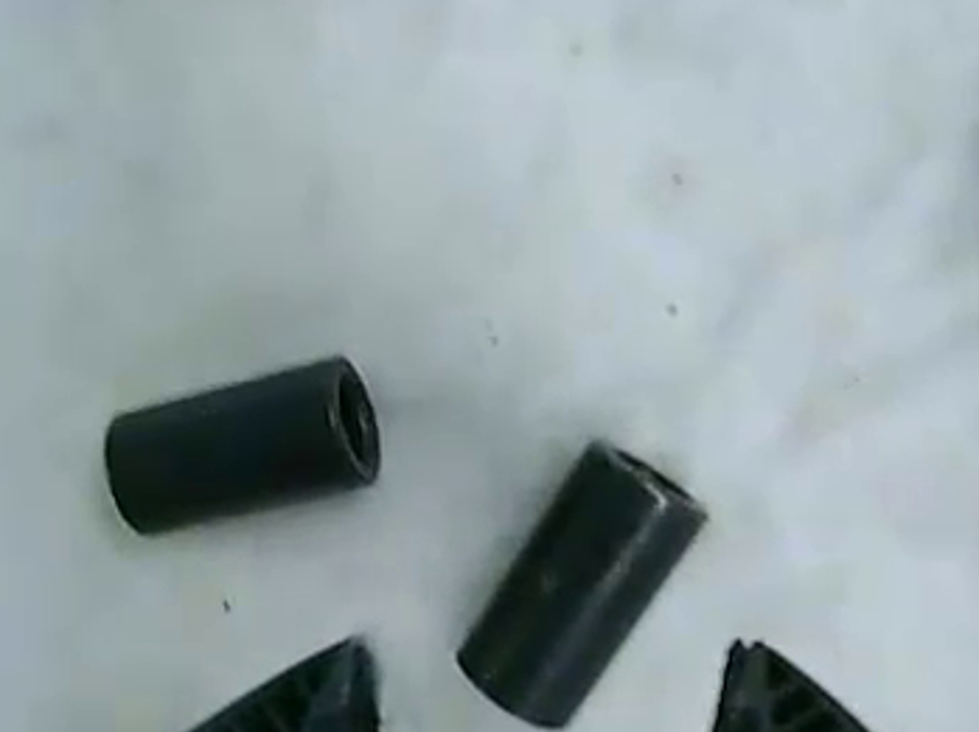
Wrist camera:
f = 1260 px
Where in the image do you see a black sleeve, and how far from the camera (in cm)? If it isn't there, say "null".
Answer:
column 576, row 587, 16.7 cm
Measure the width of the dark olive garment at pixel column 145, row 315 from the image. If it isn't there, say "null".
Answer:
null
